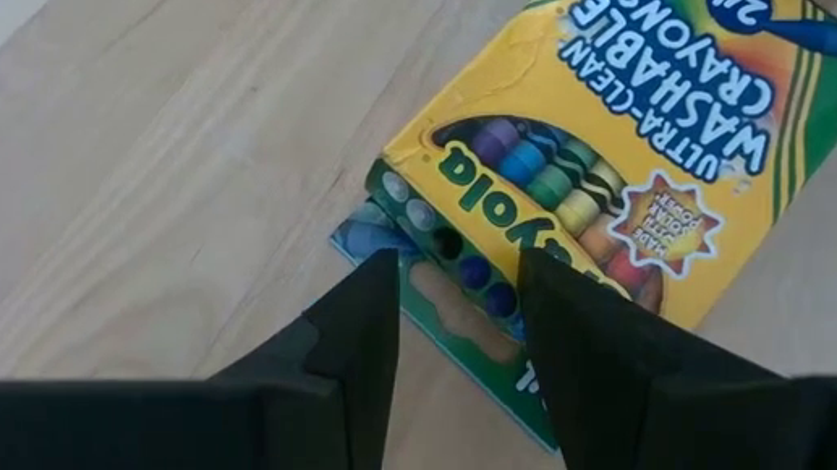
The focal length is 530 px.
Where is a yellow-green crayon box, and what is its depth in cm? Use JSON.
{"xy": [624, 140], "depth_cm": 11.8}
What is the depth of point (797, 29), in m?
0.125
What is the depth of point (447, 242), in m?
0.118
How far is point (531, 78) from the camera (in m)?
0.120
